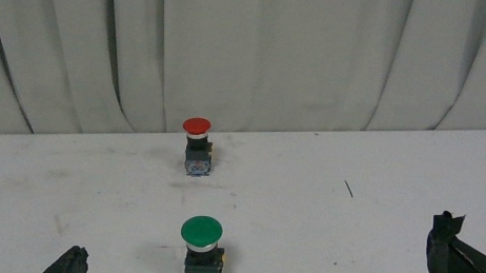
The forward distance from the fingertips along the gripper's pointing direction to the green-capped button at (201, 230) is 0.224 meters.
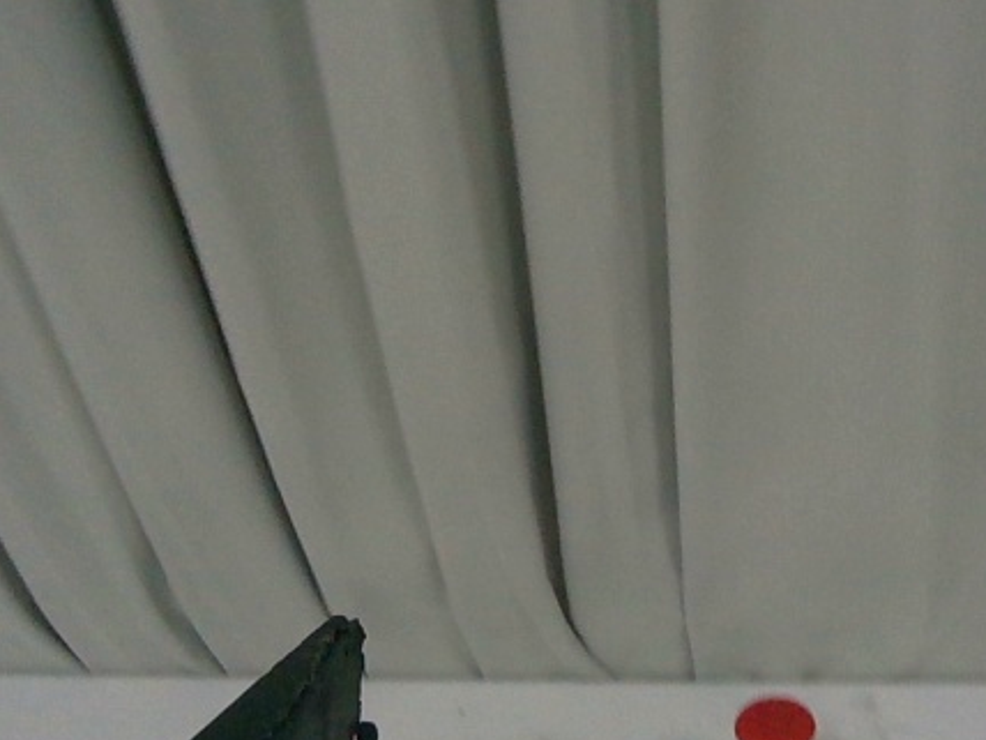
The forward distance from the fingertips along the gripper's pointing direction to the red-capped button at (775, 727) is 0.224 meters.
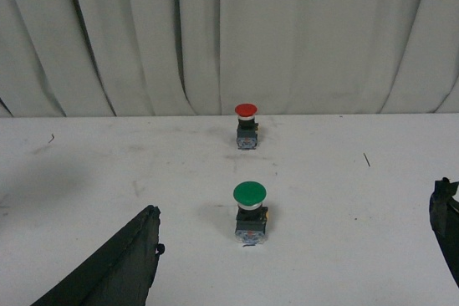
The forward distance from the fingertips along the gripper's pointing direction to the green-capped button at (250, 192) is 0.224 meters.
